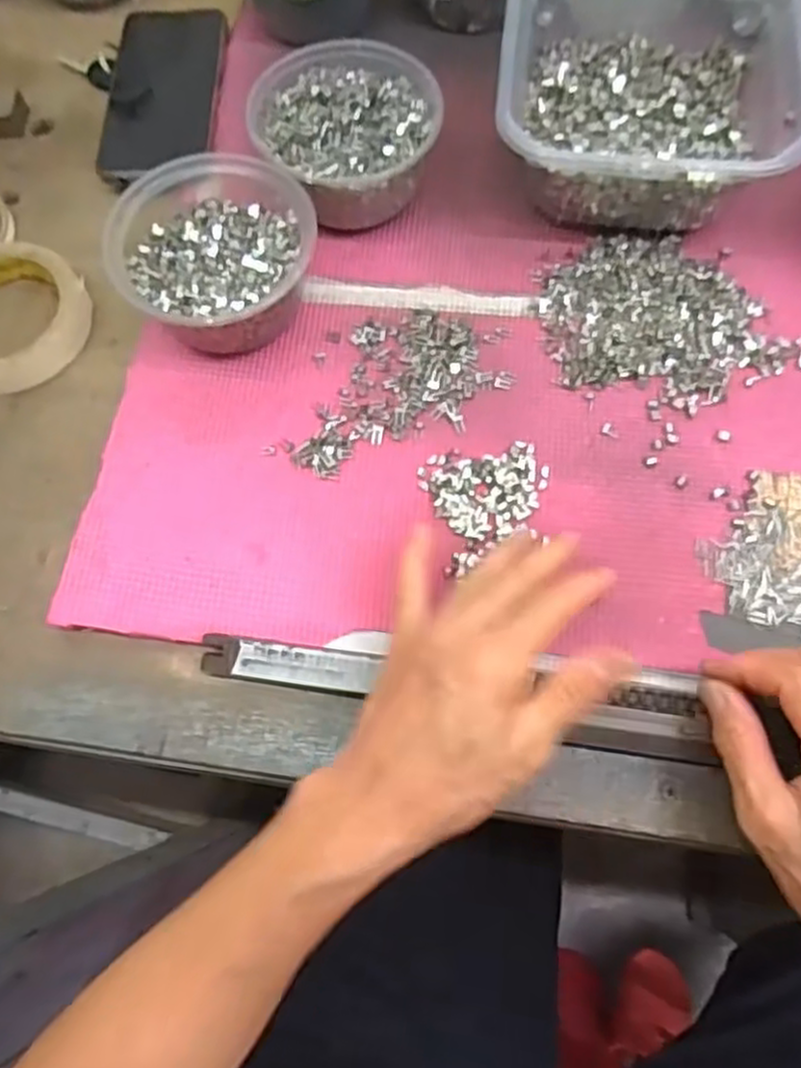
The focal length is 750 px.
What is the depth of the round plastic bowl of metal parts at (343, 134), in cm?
47.2
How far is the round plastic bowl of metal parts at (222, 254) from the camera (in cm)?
43.9
